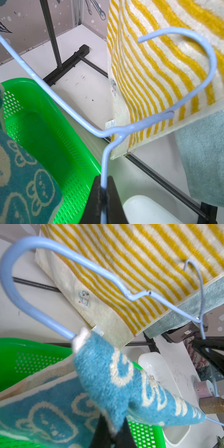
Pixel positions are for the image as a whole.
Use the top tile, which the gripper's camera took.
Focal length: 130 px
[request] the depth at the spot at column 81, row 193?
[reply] 29.9 cm
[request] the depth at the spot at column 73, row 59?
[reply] 46.5 cm
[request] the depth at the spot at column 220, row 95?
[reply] 9.2 cm
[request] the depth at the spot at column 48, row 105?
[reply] 29.4 cm
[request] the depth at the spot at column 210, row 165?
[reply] 26.1 cm
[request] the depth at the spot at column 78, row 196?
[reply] 29.5 cm
